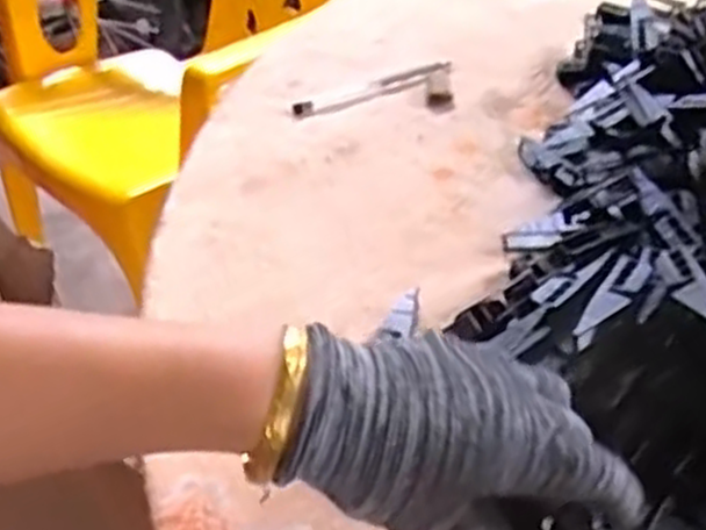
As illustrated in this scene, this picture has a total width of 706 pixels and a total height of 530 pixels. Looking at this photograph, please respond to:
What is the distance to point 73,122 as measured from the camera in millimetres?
1423

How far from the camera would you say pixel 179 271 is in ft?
1.66

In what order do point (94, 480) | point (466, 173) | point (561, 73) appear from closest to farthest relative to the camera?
point (466, 173), point (561, 73), point (94, 480)

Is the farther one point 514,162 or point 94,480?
point 94,480

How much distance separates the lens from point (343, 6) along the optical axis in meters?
0.78

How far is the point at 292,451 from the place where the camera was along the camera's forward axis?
30.5 cm

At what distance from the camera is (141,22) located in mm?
2140

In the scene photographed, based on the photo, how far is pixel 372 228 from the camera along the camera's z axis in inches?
21.09

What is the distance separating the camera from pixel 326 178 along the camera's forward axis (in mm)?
578

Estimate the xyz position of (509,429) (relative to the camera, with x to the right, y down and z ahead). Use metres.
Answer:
(0.054, 0.057, 0.315)

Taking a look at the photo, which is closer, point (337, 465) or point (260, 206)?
point (337, 465)

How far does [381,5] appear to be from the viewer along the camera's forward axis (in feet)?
2.49

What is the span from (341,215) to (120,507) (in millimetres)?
651

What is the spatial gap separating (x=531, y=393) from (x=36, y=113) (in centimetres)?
124.0

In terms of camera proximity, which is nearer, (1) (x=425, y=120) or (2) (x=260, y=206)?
(2) (x=260, y=206)

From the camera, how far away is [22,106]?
142.8 cm

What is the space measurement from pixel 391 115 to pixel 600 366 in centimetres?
27.2

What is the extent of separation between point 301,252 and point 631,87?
249mm

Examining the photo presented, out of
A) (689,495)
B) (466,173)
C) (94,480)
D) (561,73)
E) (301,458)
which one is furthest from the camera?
(94,480)

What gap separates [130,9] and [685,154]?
1818 mm

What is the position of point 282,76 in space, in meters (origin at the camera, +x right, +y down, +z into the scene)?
(-0.052, -0.139, 0.682)

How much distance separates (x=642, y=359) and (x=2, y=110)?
123.9 centimetres

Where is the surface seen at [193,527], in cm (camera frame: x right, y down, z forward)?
(-6.7, 11.0, 38.2)
